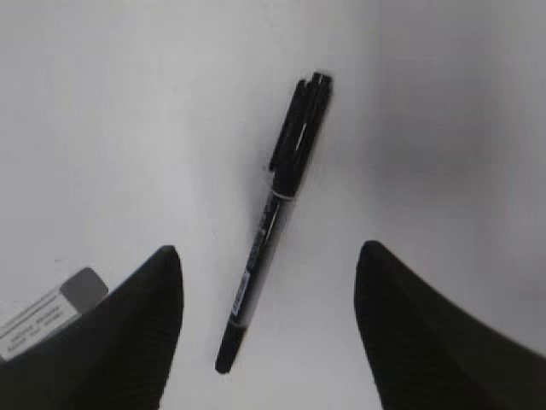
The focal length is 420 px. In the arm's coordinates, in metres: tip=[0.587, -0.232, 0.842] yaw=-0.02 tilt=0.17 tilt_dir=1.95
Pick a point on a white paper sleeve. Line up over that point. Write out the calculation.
White paper sleeve: at (52, 309)
Going straight down, the gripper lands at: (276, 217)
Error right in the image ≈ -0.096 m
Error up in the image ≈ -0.041 m
Image right, in the arm's axes = (cos(yaw), sin(yaw)) = (cos(-0.02), sin(-0.02)) = (1.000, -0.020)
Image up, in the arm's axes = (-sin(yaw), cos(yaw)) = (0.020, 1.000)
Move = error right × image right + error up × image up = -0.096 × (1.000, -0.020) + (-0.041) × (0.020, 1.000) = (-0.097, -0.039) m
Goal = tip + move = (0.587, -0.232) + (-0.097, -0.039) = (0.490, -0.271) m
Distance to move = √((-0.097)² + (-0.039)²) = 0.105 m
Already lined up (within 0.02 m)? 0.105 ≥ 0.02, so no
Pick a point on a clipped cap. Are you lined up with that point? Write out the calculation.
Clipped cap: at (297, 154)
Going straight down, the gripper lands at: (276, 217)
Error right in the image ≈ 0.007 m
Error up in the image ≈ 0.026 m
Image right, in the arm's axes = (cos(yaw), sin(yaw)) = (cos(-0.02), sin(-0.02)) = (1.000, -0.020)
Image up, in the arm's axes = (-sin(yaw), cos(yaw)) = (0.020, 1.000)
Move = error right × image right + error up × image up = 0.007 × (1.000, -0.020) + 0.026 × (0.020, 1.000) = (0.008, 0.026) m
Goal = tip + move = (0.587, -0.232) + (0.008, 0.026) = (0.595, -0.206) m
Distance to move = √(0.008² + 0.026²) = 0.027 m
Lined up (within 0.02 m)? 0.027 ≥ 0.02, so no
